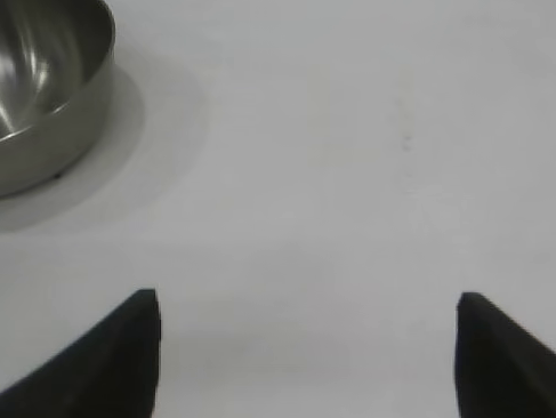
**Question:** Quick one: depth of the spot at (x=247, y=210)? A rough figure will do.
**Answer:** 40 cm

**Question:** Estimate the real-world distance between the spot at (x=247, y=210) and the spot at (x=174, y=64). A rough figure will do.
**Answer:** 18 cm

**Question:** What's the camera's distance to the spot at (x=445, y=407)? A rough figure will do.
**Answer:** 31 cm

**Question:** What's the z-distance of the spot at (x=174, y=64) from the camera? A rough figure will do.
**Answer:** 50 cm

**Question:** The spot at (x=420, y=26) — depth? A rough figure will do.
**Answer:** 52 cm

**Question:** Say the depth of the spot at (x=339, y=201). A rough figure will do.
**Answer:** 40 cm

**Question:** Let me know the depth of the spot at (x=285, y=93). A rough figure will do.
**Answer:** 47 cm

